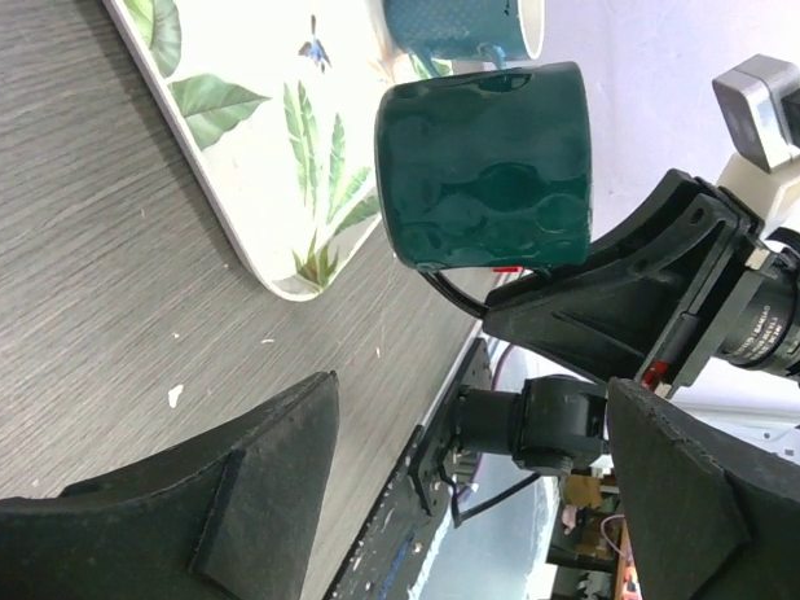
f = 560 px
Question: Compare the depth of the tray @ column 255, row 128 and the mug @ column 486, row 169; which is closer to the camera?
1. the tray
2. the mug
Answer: 2

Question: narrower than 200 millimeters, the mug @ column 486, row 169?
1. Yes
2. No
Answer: 1

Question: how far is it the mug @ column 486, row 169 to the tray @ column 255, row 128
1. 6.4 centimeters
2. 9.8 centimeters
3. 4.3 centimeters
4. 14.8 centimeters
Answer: 4

